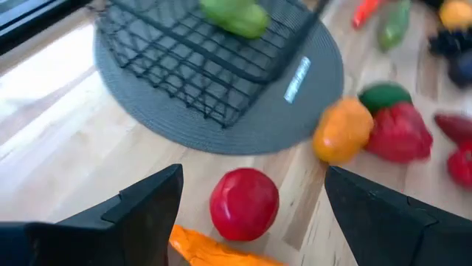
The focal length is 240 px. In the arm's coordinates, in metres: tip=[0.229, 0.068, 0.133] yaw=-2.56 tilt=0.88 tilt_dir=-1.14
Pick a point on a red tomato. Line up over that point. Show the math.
Red tomato: pixel (245, 203)
Spot straight below the gripper: (229, 218)
Offset right in the picture ≈ 0.013 m
Offset up in the picture ≈ 0.012 m
Picture right, in the arm's axes = (cos(yaw), sin(yaw)) = (cos(-2.56), sin(-2.56)) = (-0.836, -0.549)
Picture up, in the arm's axes = (-sin(yaw), cos(yaw)) = (0.549, -0.836)
Move = offset right × picture right + offset up × picture up = 0.013 × (-0.836, -0.549) + 0.012 × (0.549, -0.836) = (-0.004, -0.017) m
Goal = tip + move = (0.229, 0.068) + (-0.004, -0.017) = (0.225, 0.051) m
Length of the move = √((-0.004)² + (-0.017)²) = 0.017 m
Lined up before the move (within 0.02 m)? 0.017 < 0.02, so yes
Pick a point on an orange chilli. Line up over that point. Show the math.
Orange chilli: pixel (214, 250)
Spot straight below the gripper: (229, 218)
Offset right in the picture ≈ -0.008 m
Offset up in the picture ≈ -0.022 m
Picture right, in the arm's axes = (cos(yaw), sin(yaw)) = (cos(-2.56), sin(-2.56)) = (-0.836, -0.549)
Picture up, in the arm's axes = (-sin(yaw), cos(yaw)) = (0.549, -0.836)
Move = offset right × picture right + offset up × picture up = -0.008 × (-0.836, -0.549) + (-0.022) × (0.549, -0.836) = (-0.005, 0.023) m
Goal = tip + move = (0.229, 0.068) + (-0.005, 0.023) = (0.224, 0.091) m
Length of the move = √((-0.005)² + 0.023²) = 0.024 m
Lined up before the move (within 0.02 m)? 0.024 ≥ 0.02, so no
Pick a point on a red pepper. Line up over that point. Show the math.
Red pepper: pixel (399, 133)
Spot straight below the gripper: (229, 218)
Offset right in the picture ≈ 0.199 m
Offset up in the picture ≈ 0.100 m
Picture right, in the arm's axes = (cos(yaw), sin(yaw)) = (cos(-2.56), sin(-2.56)) = (-0.836, -0.549)
Picture up, in the arm's axes = (-sin(yaw), cos(yaw)) = (0.549, -0.836)
Move = offset right × picture right + offset up × picture up = 0.199 × (-0.836, -0.549) + 0.100 × (0.549, -0.836) = (-0.111, -0.193) m
Goal = tip + move = (0.229, 0.068) + (-0.111, -0.193) = (0.118, -0.125) m
Length of the move = √((-0.111)² + (-0.193)²) = 0.223 m
Lined up before the move (within 0.02 m)? 0.223 ≥ 0.02, so no
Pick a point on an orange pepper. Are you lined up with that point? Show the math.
Orange pepper: pixel (343, 132)
Spot straight below the gripper: (229, 218)
Offset right in the picture ≈ 0.125 m
Offset up in the picture ≈ 0.094 m
Picture right, in the arm's axes = (cos(yaw), sin(yaw)) = (cos(-2.56), sin(-2.56)) = (-0.836, -0.549)
Picture up, in the arm's axes = (-sin(yaw), cos(yaw)) = (0.549, -0.836)
Move = offset right × picture right + offset up × picture up = 0.125 × (-0.836, -0.549) + 0.094 × (0.549, -0.836) = (-0.053, -0.147) m
Goal = tip + move = (0.229, 0.068) + (-0.053, -0.147) = (0.176, -0.079) m
Length of the move = √((-0.053)² + (-0.147)²) = 0.156 m
Lined up (within 0.02 m)? 0.156 ≥ 0.02, so no
